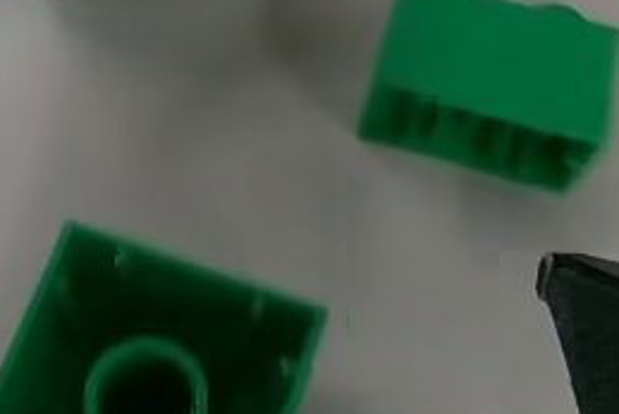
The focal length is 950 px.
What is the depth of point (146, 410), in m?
0.109
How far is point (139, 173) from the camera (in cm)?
14.1
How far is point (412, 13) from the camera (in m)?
0.131
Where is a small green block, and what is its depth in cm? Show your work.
Location: (498, 87)
Endpoints: (384, 50), (610, 112)
Size in the image = √((610 − 384)² + (112 − 50)²) = 234 px
Physical size ≈ 3.1 cm
Distance from the camera = focal length × physical size / size in the image = 950 × 3.1 / 234 = 12.6 cm
